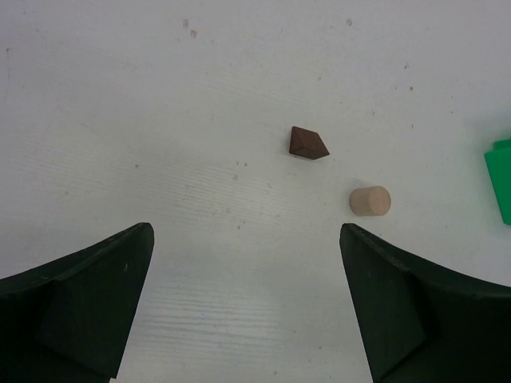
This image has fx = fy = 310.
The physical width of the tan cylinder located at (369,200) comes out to 28 millimetres.
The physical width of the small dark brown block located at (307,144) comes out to 25 millimetres.
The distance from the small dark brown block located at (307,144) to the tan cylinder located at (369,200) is 81 millimetres.
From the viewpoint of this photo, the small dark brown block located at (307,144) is 295 millimetres away.
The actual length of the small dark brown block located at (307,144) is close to 37 millimetres.
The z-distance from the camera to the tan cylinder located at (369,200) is 302 millimetres.
